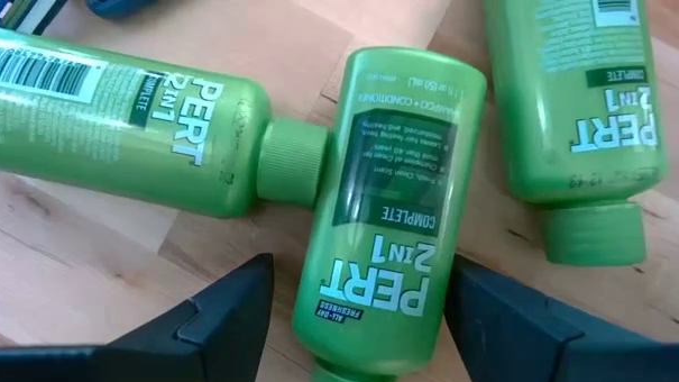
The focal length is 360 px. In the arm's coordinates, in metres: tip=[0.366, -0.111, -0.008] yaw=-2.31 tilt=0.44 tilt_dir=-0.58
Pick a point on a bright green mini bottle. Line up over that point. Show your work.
Bright green mini bottle: pixel (391, 202)
Spot straight below the gripper: (362, 263)
Error right in the image ≈ 0.007 m
Error up in the image ≈ 0.016 m
Image right, in the arm's axes = (cos(yaw), sin(yaw)) = (cos(-2.31), sin(-2.31)) = (-0.674, -0.739)
Image up, in the arm's axes = (-sin(yaw), cos(yaw)) = (0.739, -0.674)
Move = error right · image right + error up · image up = 0.007 · (-0.674, -0.739) + 0.016 · (0.739, -0.674) = (0.007, -0.016) m
New position = tip + move = (0.366, -0.111) + (0.007, -0.016) = (0.373, -0.127) m
Distance to move = √(0.007² + (-0.016)²) = 0.017 m
Lined up to begin with (within 0.02 m)? 0.017 < 0.02, so yes
